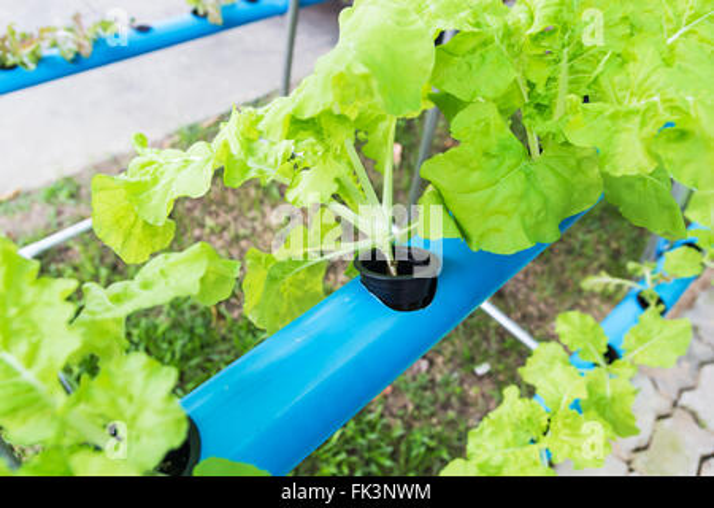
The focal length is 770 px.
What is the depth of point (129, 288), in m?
0.408
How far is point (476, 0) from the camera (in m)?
0.473
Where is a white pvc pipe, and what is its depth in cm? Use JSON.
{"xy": [56, 238], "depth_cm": 97.8}
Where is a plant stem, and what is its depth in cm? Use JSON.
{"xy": [389, 194], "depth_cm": 53.3}
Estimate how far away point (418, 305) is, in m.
0.497
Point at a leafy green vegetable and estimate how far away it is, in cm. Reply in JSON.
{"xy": [571, 400], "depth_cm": 61.4}
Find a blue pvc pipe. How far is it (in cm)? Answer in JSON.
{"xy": [335, 362], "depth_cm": 45.3}
